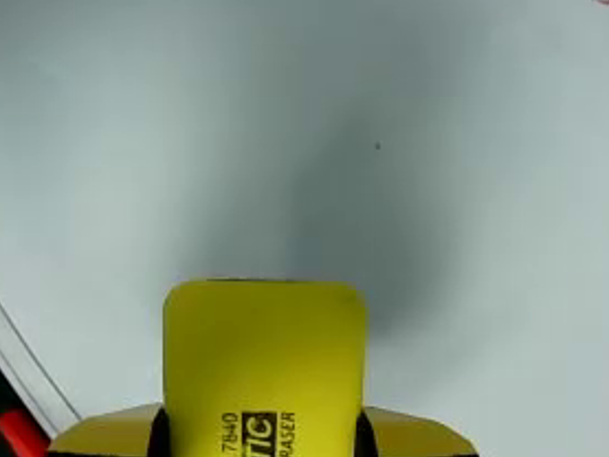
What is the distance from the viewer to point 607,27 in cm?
19.8

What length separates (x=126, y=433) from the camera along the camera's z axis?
3.22 inches

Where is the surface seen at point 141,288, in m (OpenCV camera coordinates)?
(-0.061, 0.023, 0.166)

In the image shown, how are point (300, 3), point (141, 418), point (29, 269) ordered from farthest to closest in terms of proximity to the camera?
point (300, 3)
point (29, 269)
point (141, 418)

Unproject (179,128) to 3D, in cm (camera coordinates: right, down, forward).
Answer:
(-4.8, -3.9, 17.3)

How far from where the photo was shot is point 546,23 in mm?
194

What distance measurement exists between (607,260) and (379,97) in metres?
0.132

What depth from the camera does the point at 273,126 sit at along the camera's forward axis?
17.6 centimetres

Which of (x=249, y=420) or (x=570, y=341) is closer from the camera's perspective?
(x=249, y=420)

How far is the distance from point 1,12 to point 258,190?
15.6cm

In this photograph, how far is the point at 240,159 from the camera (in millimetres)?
174

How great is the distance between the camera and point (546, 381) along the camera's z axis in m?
0.176

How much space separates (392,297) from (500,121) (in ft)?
0.292

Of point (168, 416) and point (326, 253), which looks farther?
point (326, 253)

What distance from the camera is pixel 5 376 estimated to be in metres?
0.157

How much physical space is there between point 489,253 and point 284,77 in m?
0.109

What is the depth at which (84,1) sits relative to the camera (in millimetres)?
174

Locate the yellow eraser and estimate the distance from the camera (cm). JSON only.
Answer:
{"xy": [262, 403], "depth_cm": 9.6}
